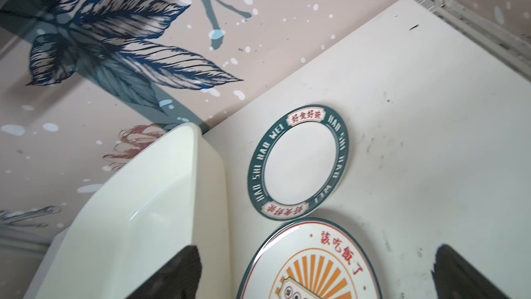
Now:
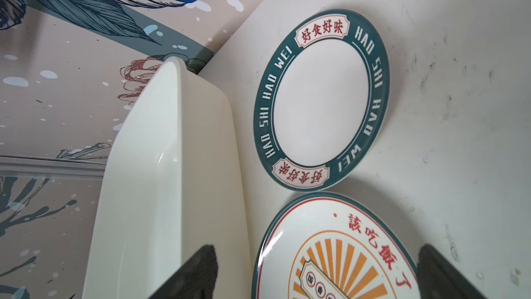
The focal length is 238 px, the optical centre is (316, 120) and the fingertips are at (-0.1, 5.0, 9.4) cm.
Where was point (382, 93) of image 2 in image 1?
[345, 153]
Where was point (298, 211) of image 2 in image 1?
[282, 236]
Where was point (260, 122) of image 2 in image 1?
[253, 176]
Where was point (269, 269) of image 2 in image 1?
[251, 292]
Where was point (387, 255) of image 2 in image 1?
[347, 254]
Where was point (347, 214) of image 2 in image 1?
[320, 232]
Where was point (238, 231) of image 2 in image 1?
[223, 268]
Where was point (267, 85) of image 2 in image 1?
[261, 149]
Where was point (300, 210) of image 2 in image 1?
[284, 235]
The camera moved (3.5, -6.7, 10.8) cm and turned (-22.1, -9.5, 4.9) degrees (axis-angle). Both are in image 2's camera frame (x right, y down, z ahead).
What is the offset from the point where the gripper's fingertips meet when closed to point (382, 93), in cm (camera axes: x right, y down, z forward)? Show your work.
Same point in image 1: (345, 153)
Lens distortion: small, but non-square pixels can throw off triangulation
Depth by eye ≈ 19.7 cm
Right of the camera = (x − centre x) × depth / focal length = (382 − 316) × 19.7 / 238 = 5.5 cm
Down from the camera = (y − centre y) × depth / focal length = (93 − 120) × 19.7 / 238 = -2.2 cm
Offset = (right, down, depth) − fingertips = (5.5, -2.2, 19.7) − (-0.1, 5.0, 9.4) = (5.6, -7.2, 10.3) cm
Between the fingers? no
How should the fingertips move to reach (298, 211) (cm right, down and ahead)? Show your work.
Same point in image 1: (282, 236)
Lens distortion: small
Without the rotation = (282, 236) rotated by (22.1, 9.5, -4.9) degrees = (329, 136)
Parallax in y = 136 − 211 = -75 px
Pixels from centre = 136 − 120 = 16 px
Depth = (focal length × move down − pixels from centre × move ahead) / parallax = (238 × (-6.7) − 16 × 10.8) / (-75) = (-1594.6 − 172.8) / (-75) = -1767.4 / (-75) = 23.6 cm
Right of the camera ≈ -1.8 cm
Down from the camera ≈ 8.4 cm
Offset = (right, down, depth) − fingertips = (-1.8, 8.4, 23.6) − (-0.1, 5.0, 9.4) = (-1.7, 3.4, 14.2) cm
Between the fingers? no
